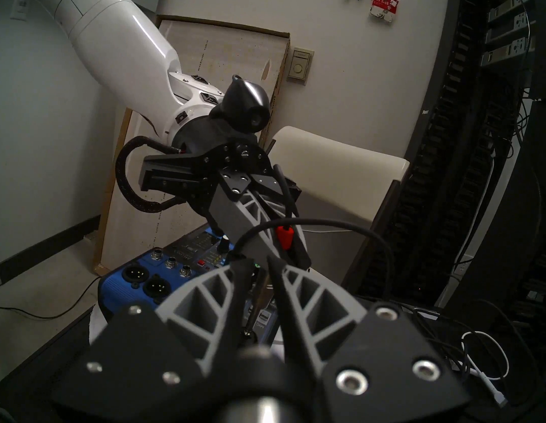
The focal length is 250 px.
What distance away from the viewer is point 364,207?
0.734 meters

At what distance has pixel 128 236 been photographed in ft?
3.499

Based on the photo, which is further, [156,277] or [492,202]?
[492,202]

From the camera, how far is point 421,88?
0.915 meters

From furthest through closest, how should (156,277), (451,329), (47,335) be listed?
1. (47,335)
2. (451,329)
3. (156,277)

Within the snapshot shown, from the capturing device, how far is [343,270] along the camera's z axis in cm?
123.6

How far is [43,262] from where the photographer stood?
997 millimetres

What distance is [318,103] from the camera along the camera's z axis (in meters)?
1.016

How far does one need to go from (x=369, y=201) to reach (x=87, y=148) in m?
1.306

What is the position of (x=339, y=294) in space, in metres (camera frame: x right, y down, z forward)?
(0.024, 0.030, 0.090)

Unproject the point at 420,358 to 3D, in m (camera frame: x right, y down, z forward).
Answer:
(0.037, 0.038, 0.057)

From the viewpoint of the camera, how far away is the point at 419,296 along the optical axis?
3.509 ft

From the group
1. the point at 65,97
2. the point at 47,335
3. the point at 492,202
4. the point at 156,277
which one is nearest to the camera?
the point at 156,277

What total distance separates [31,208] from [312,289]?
4.388 feet

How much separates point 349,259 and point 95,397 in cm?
126.0

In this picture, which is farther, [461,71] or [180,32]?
[180,32]

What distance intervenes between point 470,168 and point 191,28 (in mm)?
1263

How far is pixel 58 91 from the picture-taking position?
823 mm

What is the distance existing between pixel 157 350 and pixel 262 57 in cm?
107.4

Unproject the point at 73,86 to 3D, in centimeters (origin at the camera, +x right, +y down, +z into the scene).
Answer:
(-87.2, -53.9, 88.4)

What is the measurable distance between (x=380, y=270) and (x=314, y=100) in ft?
2.591

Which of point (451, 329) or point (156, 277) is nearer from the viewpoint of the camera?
point (156, 277)

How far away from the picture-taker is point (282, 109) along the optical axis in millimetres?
1047
